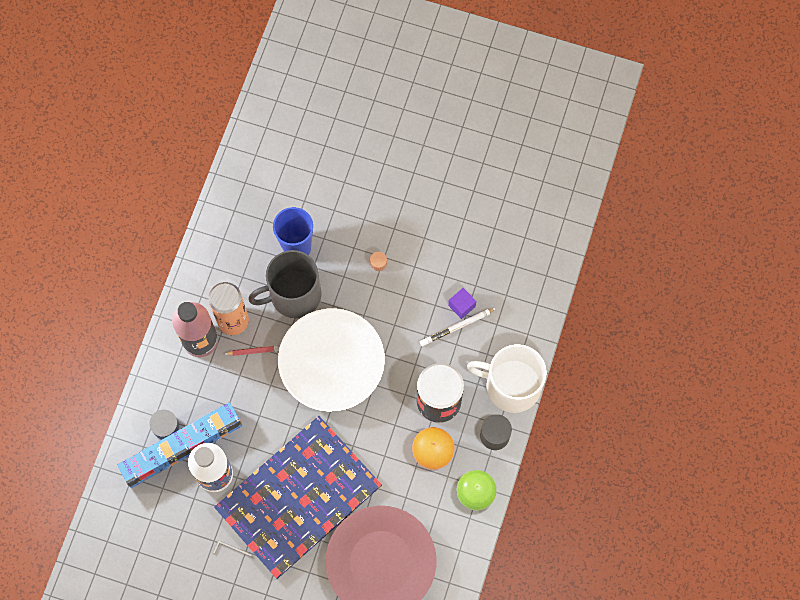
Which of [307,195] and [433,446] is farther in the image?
[307,195]

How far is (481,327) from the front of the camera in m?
2.58

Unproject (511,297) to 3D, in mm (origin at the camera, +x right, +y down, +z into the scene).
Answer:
(188, -4, 2592)

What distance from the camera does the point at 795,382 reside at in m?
3.17

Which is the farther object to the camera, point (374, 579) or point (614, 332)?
point (614, 332)

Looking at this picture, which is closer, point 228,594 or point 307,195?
point 228,594

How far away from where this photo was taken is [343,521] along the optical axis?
96.78 inches

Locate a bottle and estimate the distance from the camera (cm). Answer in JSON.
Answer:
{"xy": [210, 467], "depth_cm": 237.9}

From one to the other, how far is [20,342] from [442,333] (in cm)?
107.2

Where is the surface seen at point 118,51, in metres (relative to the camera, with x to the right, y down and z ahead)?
(-0.624, -0.551, 3.399)

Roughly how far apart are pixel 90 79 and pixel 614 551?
151.9 centimetres

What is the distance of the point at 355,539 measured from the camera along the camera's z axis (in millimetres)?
2464

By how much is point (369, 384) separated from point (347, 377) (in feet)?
0.14

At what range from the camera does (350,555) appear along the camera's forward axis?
8.067 feet

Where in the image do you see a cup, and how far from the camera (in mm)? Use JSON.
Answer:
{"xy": [294, 229], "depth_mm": 2596}

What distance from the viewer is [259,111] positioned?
2695 millimetres

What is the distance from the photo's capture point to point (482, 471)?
2461mm

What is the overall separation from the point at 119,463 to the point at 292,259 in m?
0.43

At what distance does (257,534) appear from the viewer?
8.071 ft
